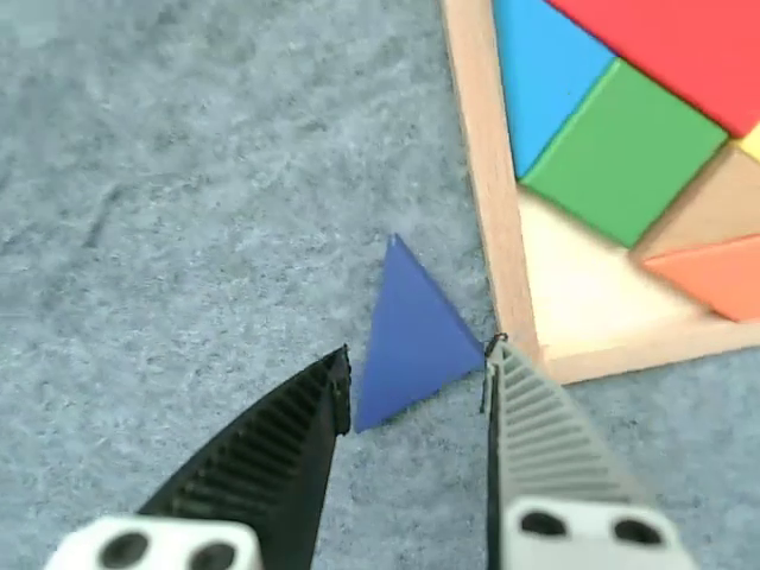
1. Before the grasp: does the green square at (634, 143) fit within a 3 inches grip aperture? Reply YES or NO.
YES.
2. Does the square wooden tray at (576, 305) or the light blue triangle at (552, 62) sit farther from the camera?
The square wooden tray.
